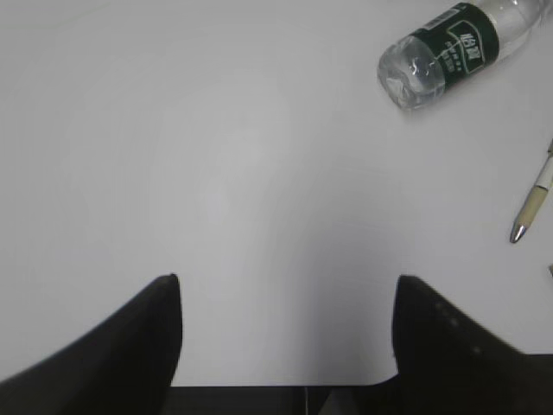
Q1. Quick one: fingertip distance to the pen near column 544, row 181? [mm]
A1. 334 millimeters

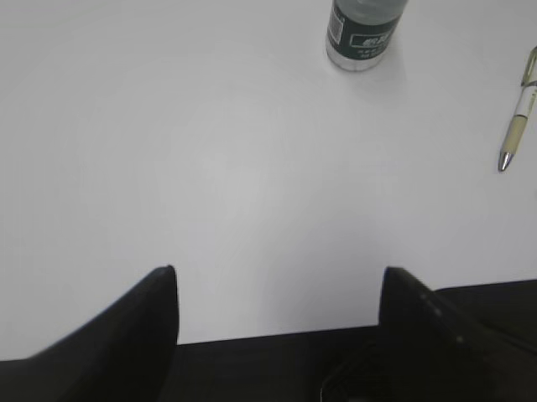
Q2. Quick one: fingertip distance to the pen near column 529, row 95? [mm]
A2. 358 millimeters

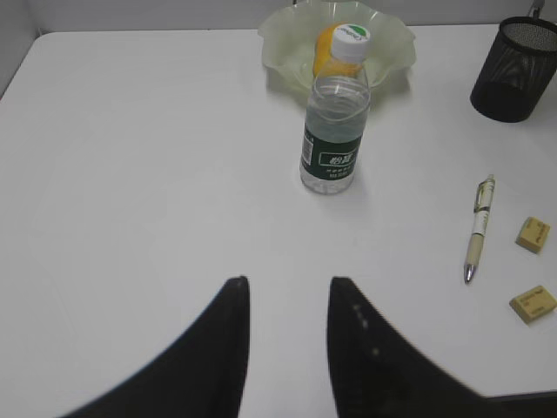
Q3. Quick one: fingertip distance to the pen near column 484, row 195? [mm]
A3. 386 millimeters

